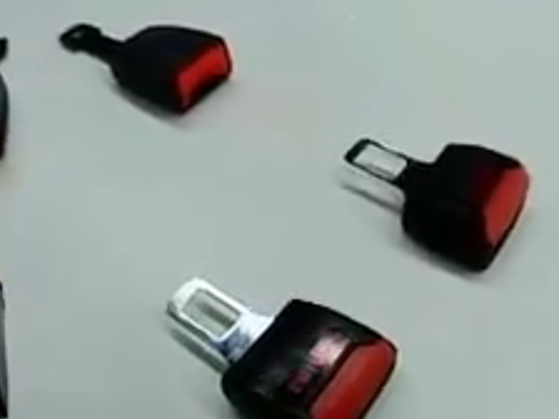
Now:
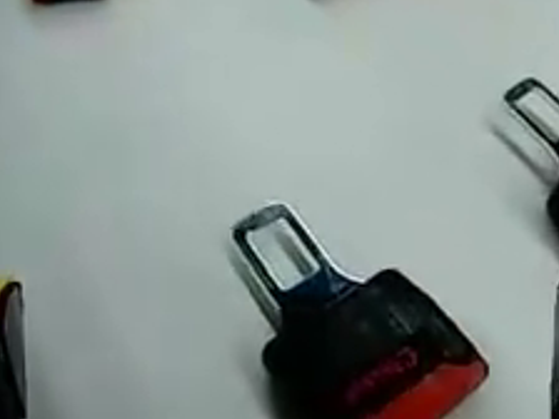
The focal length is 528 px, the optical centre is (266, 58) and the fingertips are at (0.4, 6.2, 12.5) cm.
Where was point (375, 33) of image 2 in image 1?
[230, 139]
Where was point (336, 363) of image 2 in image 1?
[277, 373]
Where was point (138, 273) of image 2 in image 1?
[97, 359]
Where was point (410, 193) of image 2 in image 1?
[291, 246]
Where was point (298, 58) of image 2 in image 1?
[173, 172]
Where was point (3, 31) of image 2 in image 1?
out of view
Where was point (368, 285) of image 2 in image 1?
[281, 316]
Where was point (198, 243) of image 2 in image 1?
[137, 325]
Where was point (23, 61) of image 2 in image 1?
out of view
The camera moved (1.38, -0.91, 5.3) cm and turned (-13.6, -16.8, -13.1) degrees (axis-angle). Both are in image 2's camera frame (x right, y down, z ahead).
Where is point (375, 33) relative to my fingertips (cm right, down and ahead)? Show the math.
Match in image 1: (230, 139)
Lens distortion: too large to triangulate
Estimated depth ≈ 23.9 cm
Right of the camera = (x − centre x) × depth / focal length = (375 − 266) × 23.9 / 528 = 4.9 cm
Down from the camera = (y − centre y) × depth / focal length = (33 − 58) × 23.9 / 528 = -1.1 cm
From the fingertips = (right, down, depth) − fingertips = (4.9, -1.1, 23.9) − (0.4, 6.2, 12.5) = (4.5, -7.3, 11.4) cm
Between the fingers? no
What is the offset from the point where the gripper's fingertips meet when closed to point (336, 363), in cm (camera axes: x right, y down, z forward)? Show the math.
Match in image 1: (277, 373)
Lens distortion: noticeable, but triangulation still works here
Without the rotation = (277, 373) rotated by (13.6, 16.8, 13.1) degrees = (373, 240)
Shift in y = 240 − 363 = -123 px
Pixels from centre = 240 − 58 = 182 px
Depth = (focal length × move down − pixels from centre × move ahead) / shift = (528 × (-0.91) − 182 × 5.3) / (-123) = (-480.48 − 964.6) / (-123) = -1445.08 / (-123) = 11.7 cm
Right of the camera ≈ 1.8 cm
Down from the camera ≈ 7.7 cm
From the fingertips = (right, down, depth) − fingertips = (1.8, 7.7, 11.7) − (0.4, 6.2, 12.5) = (1.4, 1.5, -0.8) cm
Between the fingers? maybe
